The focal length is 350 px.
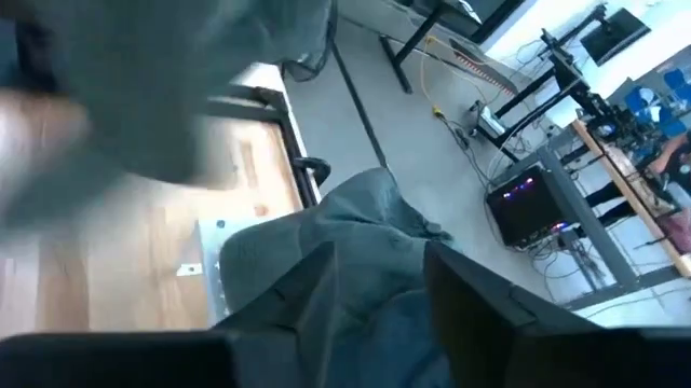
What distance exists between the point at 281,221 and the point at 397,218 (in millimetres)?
120

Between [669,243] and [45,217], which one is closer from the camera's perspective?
[45,217]

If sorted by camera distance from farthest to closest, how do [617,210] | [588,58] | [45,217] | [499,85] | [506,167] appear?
[499,85] > [506,167] > [588,58] > [617,210] > [45,217]

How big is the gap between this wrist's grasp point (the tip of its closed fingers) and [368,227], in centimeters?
19.3

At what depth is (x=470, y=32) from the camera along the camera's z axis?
4846 mm

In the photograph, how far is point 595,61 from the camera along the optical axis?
2.648 meters

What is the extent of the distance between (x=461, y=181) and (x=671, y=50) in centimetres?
339.6

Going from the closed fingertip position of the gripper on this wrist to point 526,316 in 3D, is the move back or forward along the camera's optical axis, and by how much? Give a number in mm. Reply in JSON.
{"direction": "back", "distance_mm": 49}

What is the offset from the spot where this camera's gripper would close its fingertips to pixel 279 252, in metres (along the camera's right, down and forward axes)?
(-0.076, 0.034, 0.205)

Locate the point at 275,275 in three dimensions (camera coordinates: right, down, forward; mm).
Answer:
(-66, 71, 303)

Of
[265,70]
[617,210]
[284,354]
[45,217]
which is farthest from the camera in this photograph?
[617,210]

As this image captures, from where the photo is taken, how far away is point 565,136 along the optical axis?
2.814 meters

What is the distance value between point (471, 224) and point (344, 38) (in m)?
1.925

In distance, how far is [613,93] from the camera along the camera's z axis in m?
4.439

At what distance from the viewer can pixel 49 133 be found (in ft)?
1.521

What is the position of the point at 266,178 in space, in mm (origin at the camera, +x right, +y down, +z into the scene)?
(-155, -29, 630)

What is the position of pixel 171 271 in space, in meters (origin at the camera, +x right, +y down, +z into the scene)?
(-0.240, 0.102, 0.460)

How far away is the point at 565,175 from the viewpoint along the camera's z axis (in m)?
2.565

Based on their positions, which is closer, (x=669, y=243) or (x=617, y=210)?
(x=669, y=243)

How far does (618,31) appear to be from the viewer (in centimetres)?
252.9

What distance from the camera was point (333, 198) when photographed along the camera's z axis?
1.123 ft

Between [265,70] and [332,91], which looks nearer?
[265,70]

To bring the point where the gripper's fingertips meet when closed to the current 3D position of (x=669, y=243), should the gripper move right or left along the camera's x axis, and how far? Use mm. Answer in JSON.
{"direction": "right", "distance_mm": 1895}

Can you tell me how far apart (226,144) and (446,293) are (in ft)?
1.967

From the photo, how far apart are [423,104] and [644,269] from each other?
2.065m

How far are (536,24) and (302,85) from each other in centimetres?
355.0

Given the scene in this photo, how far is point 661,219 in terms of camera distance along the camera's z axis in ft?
7.019
